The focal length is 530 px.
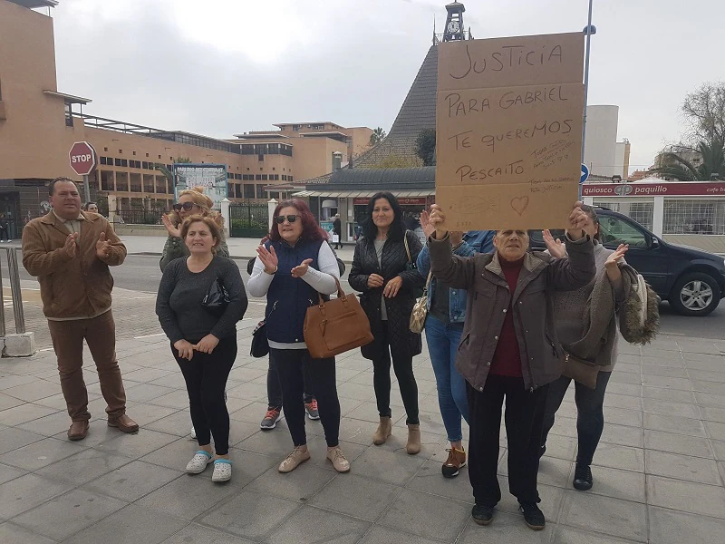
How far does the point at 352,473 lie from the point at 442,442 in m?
0.86

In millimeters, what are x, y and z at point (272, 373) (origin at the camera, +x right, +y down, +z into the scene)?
(-772, 865, 4578)

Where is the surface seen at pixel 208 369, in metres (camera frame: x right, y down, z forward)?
(-1.02, 0.65, 3.55)

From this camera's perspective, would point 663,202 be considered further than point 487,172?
Yes

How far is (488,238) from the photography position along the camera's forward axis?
3.49 m

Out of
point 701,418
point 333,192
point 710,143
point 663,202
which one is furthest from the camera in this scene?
point 710,143

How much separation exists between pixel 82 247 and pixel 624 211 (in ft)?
76.3

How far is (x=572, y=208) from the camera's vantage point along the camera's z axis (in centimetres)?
263

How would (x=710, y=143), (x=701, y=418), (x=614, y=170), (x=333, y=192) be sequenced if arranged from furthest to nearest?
(x=614, y=170)
(x=710, y=143)
(x=333, y=192)
(x=701, y=418)

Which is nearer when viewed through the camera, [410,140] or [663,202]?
[663,202]

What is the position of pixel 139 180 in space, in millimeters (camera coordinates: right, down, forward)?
(-28646, -11679, 68562)

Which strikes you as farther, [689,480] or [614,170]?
[614,170]

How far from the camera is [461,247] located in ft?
11.3

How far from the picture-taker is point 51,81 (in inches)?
1225

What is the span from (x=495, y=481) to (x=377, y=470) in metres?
0.89

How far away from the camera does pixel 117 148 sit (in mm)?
64312

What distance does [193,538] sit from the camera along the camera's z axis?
2893 mm

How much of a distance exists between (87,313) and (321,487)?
7.63 feet

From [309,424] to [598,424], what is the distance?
7.45 feet

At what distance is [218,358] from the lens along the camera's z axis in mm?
3564

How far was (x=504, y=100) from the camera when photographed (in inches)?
106

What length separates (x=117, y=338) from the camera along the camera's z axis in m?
7.73

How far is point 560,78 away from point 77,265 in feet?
12.0
